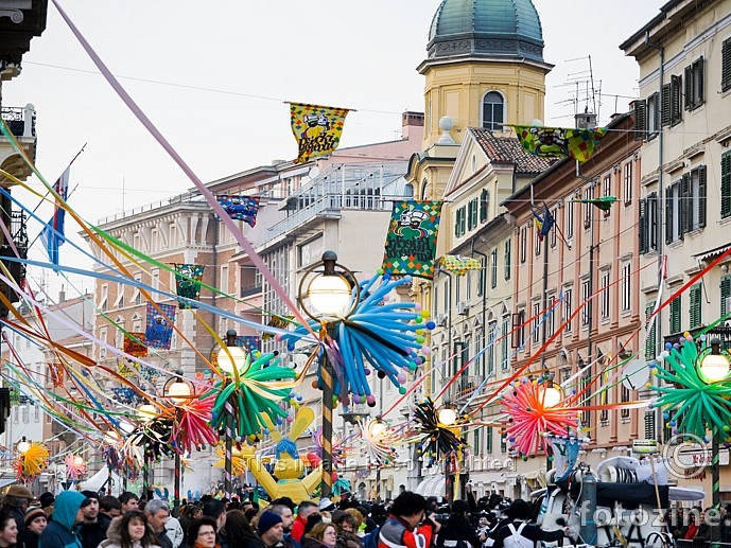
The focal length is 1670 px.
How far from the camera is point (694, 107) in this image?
1601 inches

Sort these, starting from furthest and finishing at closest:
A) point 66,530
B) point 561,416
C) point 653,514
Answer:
point 561,416 → point 653,514 → point 66,530

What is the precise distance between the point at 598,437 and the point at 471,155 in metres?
20.5

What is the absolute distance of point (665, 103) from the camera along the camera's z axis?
43430 mm

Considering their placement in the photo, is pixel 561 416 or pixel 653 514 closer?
pixel 653 514

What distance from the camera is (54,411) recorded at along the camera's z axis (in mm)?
33715

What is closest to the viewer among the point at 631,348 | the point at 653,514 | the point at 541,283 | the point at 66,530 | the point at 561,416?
the point at 66,530

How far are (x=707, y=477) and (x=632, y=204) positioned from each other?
9.76m

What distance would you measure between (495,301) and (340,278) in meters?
48.9

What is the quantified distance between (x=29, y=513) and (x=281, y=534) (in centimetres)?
239

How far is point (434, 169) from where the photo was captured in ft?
250

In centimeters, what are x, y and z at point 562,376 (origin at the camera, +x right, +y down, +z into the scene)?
(650, 339, 5494)

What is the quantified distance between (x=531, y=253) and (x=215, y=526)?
4950cm

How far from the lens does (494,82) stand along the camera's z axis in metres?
76.4

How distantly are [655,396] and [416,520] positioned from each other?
106 feet

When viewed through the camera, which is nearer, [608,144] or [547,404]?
[547,404]

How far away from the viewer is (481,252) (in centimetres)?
6865

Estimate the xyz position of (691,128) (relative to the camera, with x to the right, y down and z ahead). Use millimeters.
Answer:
(8023, -3580, 41053)

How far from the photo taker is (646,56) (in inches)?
1769

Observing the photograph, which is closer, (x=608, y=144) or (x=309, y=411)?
(x=309, y=411)

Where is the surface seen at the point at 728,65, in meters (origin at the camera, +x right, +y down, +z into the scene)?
(8.29, -4.78, 38.08)

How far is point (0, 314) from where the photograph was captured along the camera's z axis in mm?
44247

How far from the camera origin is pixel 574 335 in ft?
176
